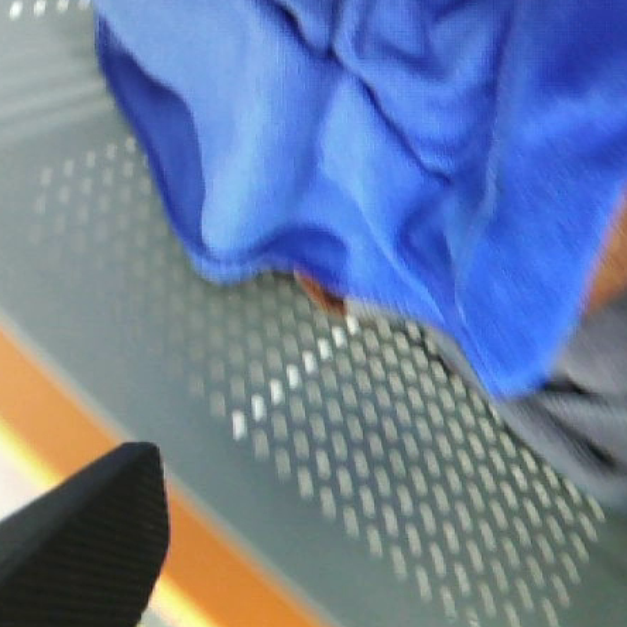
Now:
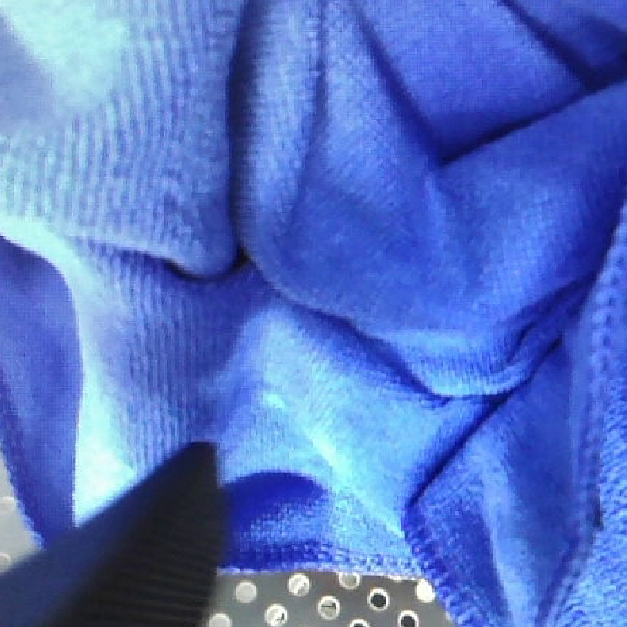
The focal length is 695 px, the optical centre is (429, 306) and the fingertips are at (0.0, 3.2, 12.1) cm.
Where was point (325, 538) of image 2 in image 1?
[344, 271]
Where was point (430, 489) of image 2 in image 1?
[414, 223]
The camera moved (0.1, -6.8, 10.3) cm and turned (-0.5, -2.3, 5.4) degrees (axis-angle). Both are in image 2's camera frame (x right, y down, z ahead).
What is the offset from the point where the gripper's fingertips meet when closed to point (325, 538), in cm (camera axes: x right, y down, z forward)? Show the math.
Match in image 1: (344, 271)
Lens distortion: small
With the camera's turn undone = (344, 271) rotated by (0.5, 2.3, -5.4) degrees = (369, 272)
Shift in y = 272 - 538 = -266 px
Pixels from centre = 272 - 306 = -34 px
Depth = (focal length * move down - pixels from centre * move ahead) / shift = (695 * (-6.8) - (-34) * 10.3) / (-266) = (-4726 - (-350.2)) / (-266) = -4375.8 / (-266) = 16.5 cm
Right of the camera = (x - centre x) * depth / focal length = (325 - 429) * 16.5 / 695 = -2.5 cm
Down from the camera = (y - centre y) * depth / focal length = (538 - 306) * 16.5 / 695 = 5.5 cm
From the fingertips = (right, down, depth) - fingertips = (-2.5, 5.5, 16.5) - (0.0, 3.2, 12.1) = (-2.5, 2.3, 4.4) cm
If I closed now, would that point be between the fingertips? no
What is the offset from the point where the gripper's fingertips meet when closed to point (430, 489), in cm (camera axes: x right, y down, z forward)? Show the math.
Match in image 1: (414, 223)
Lens distortion: small
With the camera's turn undone = (414, 223) rotated by (0.5, 2.3, -5.4) degrees = (434, 217)
Shift in y = 217 - 489 = -272 px
Pixels from centre = 217 - 306 = -89 px
Depth = (focal length * move down - pixels from centre * move ahead) / shift = (695 * (-6.8) - (-89) * 10.3) / (-272) = (-4726 - (-916.7)) / (-272) = -3809.3 / (-272) = 14.0 cm
Right of the camera = (x - centre x) * depth / focal length = (430 - 429) * 14.0 / 695 = 0.0 cm
Down from the camera = (y - centre y) * depth / focal length = (489 - 306) * 14.0 / 695 = 3.7 cm
From the fingertips = (right, down, depth) - fingertips = (0.0, 3.7, 14.0) - (0.0, 3.2, 12.1) = (0.0, 0.5, 1.9) cm
If I closed now, would that point be between the fingertips? no
